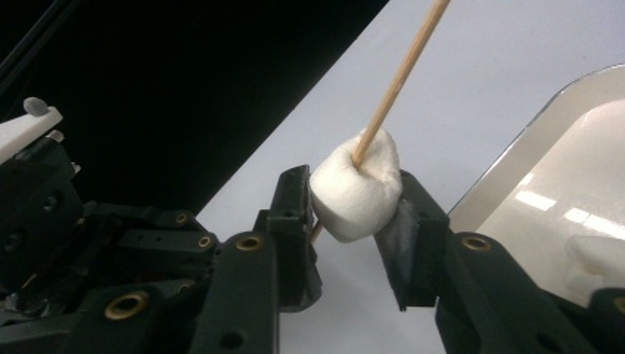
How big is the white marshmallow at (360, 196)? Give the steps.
Actual size ≈ 2.8 cm
Opposite edges: (343, 144), (372, 232)
Size in the image = √((372 − 343)² + (232 − 144)²) = 93 px
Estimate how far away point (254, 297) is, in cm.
5.6
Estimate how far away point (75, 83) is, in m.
0.781
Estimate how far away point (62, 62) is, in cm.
76.4
